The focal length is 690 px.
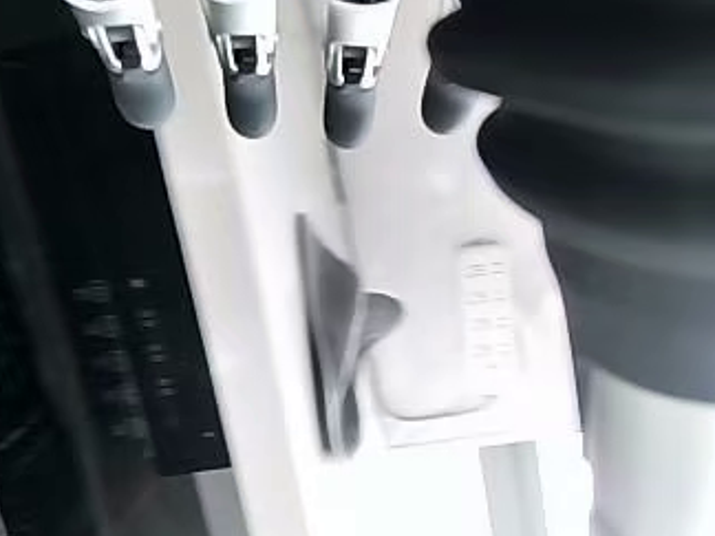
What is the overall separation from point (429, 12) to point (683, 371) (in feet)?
2.89

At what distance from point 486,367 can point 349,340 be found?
0.46 metres

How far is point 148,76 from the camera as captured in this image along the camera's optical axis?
0.15 m

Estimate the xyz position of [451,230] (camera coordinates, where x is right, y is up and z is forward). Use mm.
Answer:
(129, 52, 954)

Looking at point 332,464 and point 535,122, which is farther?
point 332,464

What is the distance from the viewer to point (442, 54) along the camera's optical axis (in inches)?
2.76

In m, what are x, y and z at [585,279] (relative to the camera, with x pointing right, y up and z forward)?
(0.025, -0.001, 0.075)

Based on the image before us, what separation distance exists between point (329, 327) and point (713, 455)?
0.48 m

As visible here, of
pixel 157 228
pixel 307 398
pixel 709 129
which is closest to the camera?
pixel 709 129

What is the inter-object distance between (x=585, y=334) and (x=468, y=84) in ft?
0.11

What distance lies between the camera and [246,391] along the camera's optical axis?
42.7cm

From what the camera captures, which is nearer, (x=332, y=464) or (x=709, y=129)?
(x=709, y=129)

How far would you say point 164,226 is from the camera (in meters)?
0.44

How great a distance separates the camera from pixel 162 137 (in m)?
0.39

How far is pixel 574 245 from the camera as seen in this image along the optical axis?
7.1 cm

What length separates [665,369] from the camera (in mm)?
77

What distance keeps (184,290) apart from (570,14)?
41.2 cm

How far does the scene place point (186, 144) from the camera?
387 millimetres

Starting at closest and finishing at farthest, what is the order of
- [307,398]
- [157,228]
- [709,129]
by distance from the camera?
[709,129] → [157,228] → [307,398]

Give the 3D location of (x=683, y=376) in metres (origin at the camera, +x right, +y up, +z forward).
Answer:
(0.036, -0.012, 0.077)

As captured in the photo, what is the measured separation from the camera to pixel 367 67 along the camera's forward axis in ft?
0.50

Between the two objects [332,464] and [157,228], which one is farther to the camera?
[332,464]
